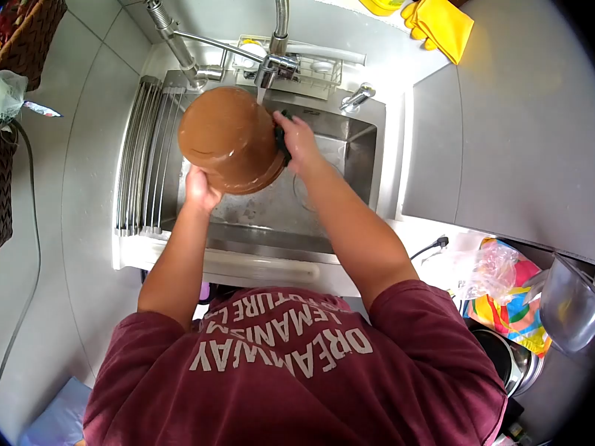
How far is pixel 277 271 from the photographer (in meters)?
0.542

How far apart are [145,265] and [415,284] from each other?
547 millimetres

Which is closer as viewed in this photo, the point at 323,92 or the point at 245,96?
the point at 245,96

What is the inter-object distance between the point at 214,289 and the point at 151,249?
0.253 meters

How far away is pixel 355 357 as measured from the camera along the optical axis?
0.183 metres

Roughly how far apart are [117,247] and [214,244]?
277 mm

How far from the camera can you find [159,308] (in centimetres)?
27.8

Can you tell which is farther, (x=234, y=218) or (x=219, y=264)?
(x=234, y=218)

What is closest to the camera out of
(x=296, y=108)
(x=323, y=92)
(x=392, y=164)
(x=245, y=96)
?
(x=245, y=96)

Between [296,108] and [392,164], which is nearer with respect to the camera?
[392,164]

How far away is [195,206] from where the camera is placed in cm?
37.5

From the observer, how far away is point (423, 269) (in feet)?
1.979

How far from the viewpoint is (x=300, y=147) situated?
364 millimetres

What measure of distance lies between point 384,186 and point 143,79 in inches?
24.93

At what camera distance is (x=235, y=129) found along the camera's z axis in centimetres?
28.6

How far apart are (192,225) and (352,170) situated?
520 mm

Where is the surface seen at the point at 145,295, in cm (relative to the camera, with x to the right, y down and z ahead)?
(-23.2, 11.3, 28.2)

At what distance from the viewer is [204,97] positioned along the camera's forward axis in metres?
0.288

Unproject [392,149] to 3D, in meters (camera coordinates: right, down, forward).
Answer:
(0.252, -0.190, 0.542)

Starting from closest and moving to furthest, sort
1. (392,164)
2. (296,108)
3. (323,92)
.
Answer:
1. (323,92)
2. (392,164)
3. (296,108)

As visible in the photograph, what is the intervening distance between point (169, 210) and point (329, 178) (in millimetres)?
491

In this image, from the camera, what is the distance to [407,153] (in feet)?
1.667

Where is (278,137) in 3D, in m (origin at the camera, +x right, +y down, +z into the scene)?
(-0.030, -0.141, 0.358)
